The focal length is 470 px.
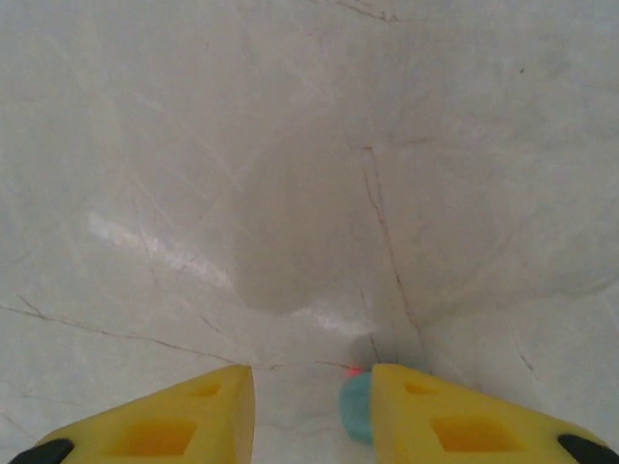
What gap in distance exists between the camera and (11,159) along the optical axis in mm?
102

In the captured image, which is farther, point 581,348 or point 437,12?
point 581,348

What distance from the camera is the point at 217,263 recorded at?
105mm

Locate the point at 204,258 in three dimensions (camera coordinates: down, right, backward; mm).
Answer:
(6, -24, -105)

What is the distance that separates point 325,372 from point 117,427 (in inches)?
2.20

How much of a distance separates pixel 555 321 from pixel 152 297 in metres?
0.090

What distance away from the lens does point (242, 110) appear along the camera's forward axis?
9.1 cm

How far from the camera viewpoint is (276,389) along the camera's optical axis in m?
0.118

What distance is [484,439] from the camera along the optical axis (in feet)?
0.236

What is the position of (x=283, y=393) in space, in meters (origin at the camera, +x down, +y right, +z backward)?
(0.040, -0.007, -0.118)

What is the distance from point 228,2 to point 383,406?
7.6cm

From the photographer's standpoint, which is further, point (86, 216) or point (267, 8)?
point (86, 216)

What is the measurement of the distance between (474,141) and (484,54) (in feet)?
0.051

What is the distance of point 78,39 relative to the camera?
0.089m

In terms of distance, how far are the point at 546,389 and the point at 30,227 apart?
0.409ft

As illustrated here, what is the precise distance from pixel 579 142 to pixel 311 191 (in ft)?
0.167

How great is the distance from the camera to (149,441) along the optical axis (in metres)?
0.073

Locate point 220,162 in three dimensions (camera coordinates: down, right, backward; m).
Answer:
(-0.014, -0.018, -0.096)

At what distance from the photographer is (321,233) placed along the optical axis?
0.326 ft

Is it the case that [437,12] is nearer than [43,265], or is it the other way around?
[437,12]

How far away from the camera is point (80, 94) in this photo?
9.4 cm
